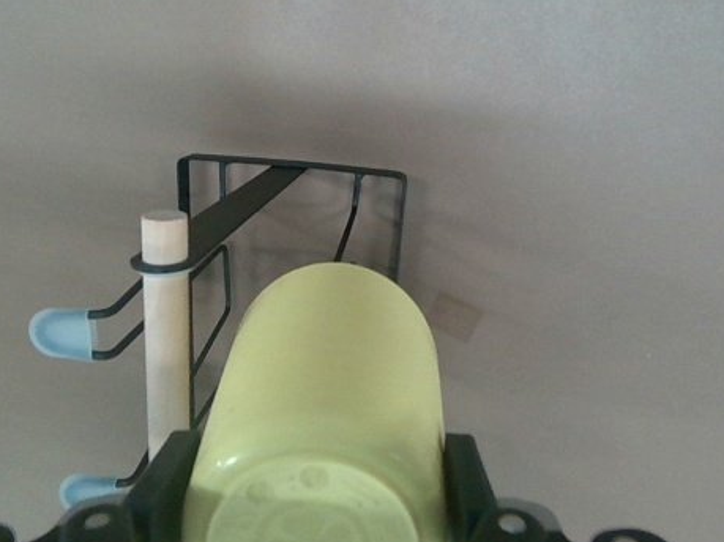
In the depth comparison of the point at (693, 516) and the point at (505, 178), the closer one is the point at (505, 178).
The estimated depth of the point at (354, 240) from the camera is 14.1 inches.
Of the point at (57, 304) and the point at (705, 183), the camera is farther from the point at (57, 304).
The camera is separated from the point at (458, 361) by 14.8 inches.
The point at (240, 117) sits 13.5 inches from the camera.
